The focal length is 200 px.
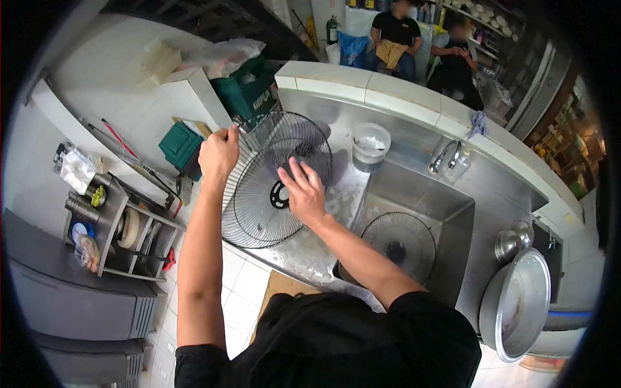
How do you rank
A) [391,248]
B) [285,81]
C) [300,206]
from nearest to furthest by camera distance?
1. [300,206]
2. [285,81]
3. [391,248]

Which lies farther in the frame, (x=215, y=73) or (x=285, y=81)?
(x=215, y=73)

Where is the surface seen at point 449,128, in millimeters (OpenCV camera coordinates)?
(535, -288, 562)

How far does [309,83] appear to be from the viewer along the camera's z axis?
71.2cm

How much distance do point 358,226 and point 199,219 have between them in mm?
814

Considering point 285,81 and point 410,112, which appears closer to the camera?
point 410,112

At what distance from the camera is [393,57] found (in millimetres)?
1402

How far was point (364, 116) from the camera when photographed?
81.1cm

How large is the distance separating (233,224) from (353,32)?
94.50 inches

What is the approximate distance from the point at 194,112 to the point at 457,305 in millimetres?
1974

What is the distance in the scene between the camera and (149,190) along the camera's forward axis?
1.48 meters

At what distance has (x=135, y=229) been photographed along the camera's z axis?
1.12 m

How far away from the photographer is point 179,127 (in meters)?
1.36

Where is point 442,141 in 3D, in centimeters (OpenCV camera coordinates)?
(58.5, -27.3, 67.9)

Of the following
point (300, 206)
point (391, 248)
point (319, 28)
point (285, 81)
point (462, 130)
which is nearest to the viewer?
point (300, 206)

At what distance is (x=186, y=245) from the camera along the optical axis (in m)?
0.30

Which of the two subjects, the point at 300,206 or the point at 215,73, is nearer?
the point at 300,206

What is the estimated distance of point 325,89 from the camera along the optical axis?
70.2 cm

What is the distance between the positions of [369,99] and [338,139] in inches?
8.90

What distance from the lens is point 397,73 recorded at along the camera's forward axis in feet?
4.89

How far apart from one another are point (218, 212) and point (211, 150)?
0.13 metres

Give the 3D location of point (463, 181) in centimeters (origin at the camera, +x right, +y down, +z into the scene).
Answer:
(69.2, -10.4, 67.8)

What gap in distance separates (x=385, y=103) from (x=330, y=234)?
540 mm
